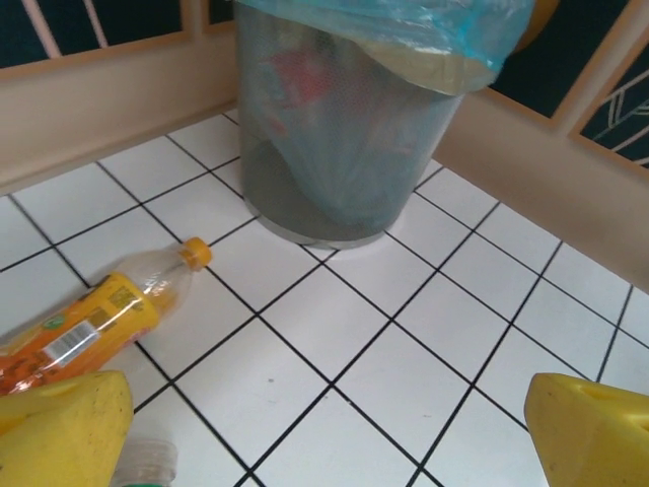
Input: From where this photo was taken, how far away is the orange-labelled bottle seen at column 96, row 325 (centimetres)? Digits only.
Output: 30.8
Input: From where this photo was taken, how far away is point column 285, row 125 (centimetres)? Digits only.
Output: 36.9
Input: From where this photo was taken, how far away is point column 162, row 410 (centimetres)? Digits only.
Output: 32.8
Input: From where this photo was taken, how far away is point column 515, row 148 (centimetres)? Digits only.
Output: 60.9
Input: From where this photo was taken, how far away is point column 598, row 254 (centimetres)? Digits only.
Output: 60.3
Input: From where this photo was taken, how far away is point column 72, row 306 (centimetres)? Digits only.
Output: 31.4
